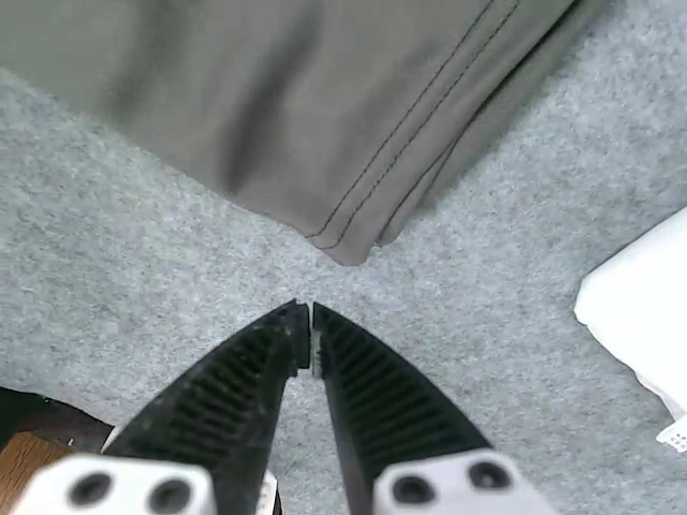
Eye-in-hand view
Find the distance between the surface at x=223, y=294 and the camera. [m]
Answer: About 0.226 m.
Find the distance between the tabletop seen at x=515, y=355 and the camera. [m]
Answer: About 0.232 m.
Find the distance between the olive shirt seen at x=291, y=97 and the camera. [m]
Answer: About 0.178 m.
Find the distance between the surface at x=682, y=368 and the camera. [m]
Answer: About 0.200 m.
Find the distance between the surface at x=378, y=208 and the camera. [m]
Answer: About 0.189 m.
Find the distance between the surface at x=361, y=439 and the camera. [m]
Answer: About 0.089 m.
